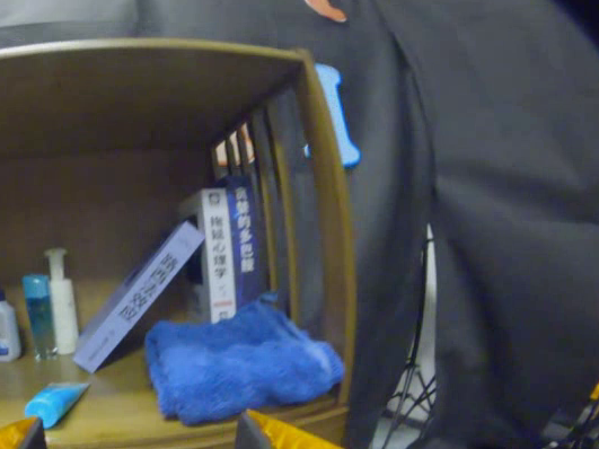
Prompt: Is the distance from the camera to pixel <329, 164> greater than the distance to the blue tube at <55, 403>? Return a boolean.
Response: True

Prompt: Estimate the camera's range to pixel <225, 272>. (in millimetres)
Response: 465

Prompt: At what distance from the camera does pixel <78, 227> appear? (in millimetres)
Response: 529

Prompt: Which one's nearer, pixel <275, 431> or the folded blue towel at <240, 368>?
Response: pixel <275, 431>

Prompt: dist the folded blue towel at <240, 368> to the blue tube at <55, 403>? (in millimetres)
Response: 168

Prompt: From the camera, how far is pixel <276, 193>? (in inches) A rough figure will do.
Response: 18

